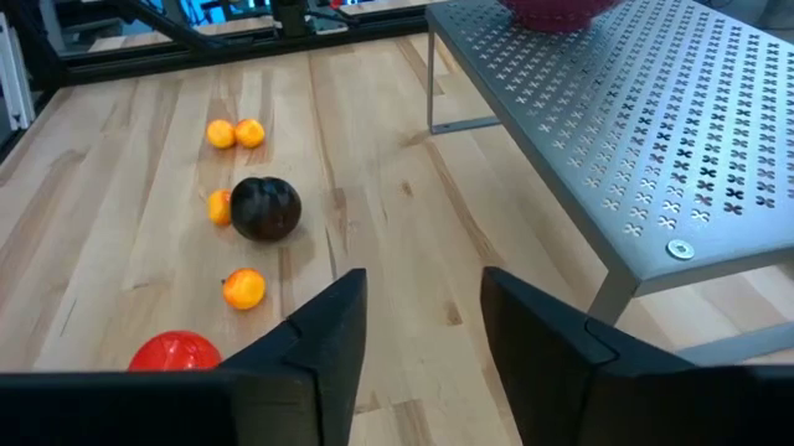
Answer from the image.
Should someone behind the camera, looking the same way, grab the red ball with their right or left hand to avoid reaching across their body?
left

If you faced the camera, which of your ears, right or left, would be farther from the red ball?
left

Reading the photo left to right like a line of English text, do you come to the small orange fruit at x=243, y=285 before or after the photo's centre?
before

